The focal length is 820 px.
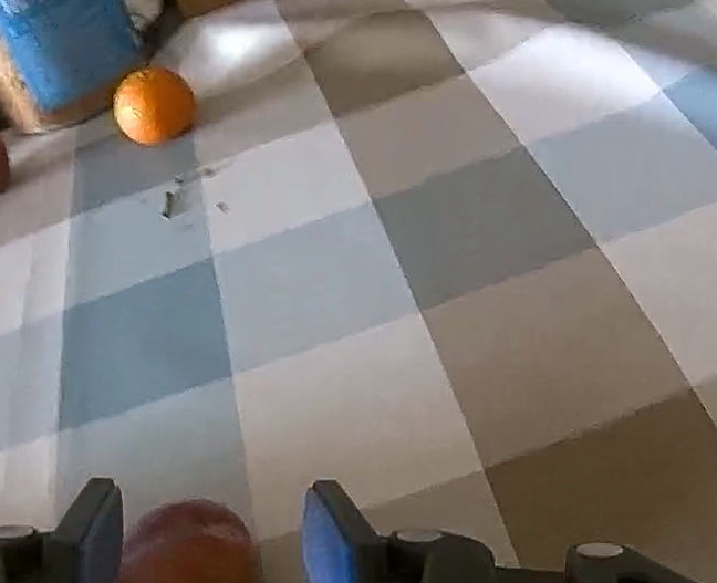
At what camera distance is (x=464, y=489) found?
21.4 centimetres

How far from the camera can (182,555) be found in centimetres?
18.3

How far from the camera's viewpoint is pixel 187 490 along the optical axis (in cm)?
23.4

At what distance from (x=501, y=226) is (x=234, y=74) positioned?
0.189 m

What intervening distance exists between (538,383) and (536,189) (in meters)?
0.088

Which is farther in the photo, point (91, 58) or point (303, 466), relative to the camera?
point (91, 58)

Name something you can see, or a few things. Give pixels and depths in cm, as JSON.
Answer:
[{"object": "plum", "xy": [187, 571], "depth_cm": 18.1}]

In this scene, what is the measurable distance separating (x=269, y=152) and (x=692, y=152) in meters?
0.176

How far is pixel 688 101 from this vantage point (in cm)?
30.2

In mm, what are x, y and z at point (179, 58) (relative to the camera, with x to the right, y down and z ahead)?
(-94, -127, 428)

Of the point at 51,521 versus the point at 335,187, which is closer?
the point at 51,521

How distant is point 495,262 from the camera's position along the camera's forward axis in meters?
0.272

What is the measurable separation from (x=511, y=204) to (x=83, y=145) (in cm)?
22.9

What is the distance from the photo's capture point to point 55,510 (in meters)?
0.239

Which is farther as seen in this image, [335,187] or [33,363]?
[335,187]

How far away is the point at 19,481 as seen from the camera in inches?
9.87

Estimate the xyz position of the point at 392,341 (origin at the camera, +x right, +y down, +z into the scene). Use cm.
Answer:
(1.1, 1.5, 25.8)

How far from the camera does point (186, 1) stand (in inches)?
18.43
